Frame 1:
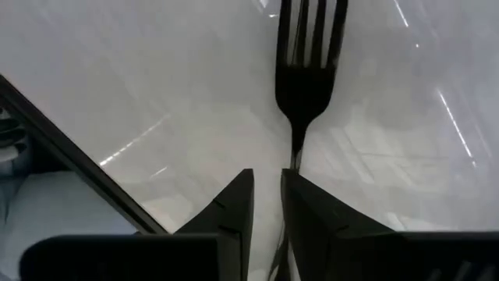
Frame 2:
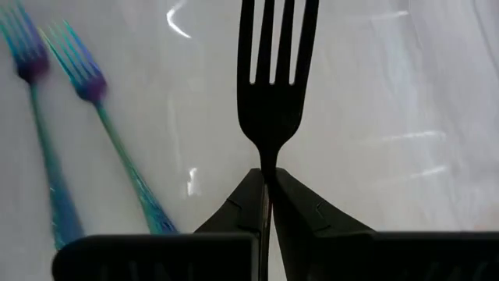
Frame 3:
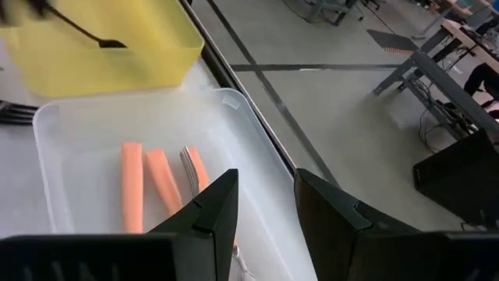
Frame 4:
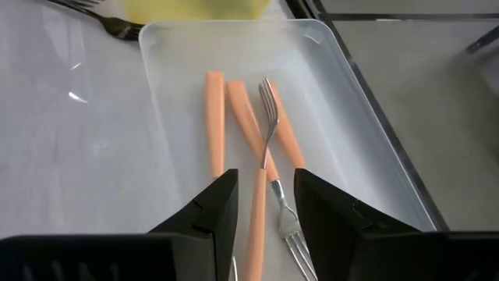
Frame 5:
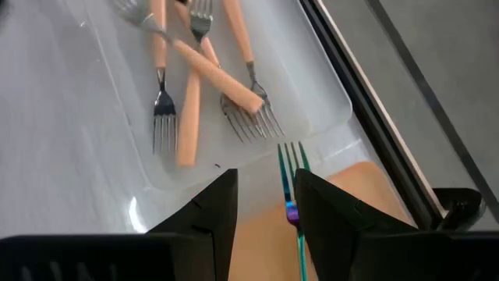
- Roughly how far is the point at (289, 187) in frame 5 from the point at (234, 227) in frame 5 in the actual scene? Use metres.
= 0.116
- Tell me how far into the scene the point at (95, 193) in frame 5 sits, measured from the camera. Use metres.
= 0.238
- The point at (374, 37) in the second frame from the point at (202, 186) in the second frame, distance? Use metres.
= 0.225
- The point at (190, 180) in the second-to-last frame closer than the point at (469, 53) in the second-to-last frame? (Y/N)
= Y.
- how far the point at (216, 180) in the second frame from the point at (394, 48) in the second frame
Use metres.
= 0.221
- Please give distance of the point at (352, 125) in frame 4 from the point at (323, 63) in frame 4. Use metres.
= 0.079
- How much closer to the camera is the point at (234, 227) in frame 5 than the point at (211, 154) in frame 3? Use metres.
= 0.208
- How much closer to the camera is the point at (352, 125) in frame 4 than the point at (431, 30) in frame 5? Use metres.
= 1.226
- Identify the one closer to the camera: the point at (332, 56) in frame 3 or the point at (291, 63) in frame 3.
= point at (291, 63) in frame 3
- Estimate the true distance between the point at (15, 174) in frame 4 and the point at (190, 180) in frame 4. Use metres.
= 0.131
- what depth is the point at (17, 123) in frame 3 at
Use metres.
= 0.230
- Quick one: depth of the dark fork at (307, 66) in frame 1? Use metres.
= 0.105
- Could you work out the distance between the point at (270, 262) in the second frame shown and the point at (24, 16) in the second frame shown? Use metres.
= 0.309
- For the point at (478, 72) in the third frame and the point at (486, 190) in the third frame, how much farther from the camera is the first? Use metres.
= 0.809
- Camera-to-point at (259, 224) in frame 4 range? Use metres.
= 0.215
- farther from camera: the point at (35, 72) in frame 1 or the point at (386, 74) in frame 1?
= point at (35, 72) in frame 1
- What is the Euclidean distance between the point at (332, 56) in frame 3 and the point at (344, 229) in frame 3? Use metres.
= 2.975
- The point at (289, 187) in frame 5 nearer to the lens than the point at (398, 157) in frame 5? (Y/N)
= Y.
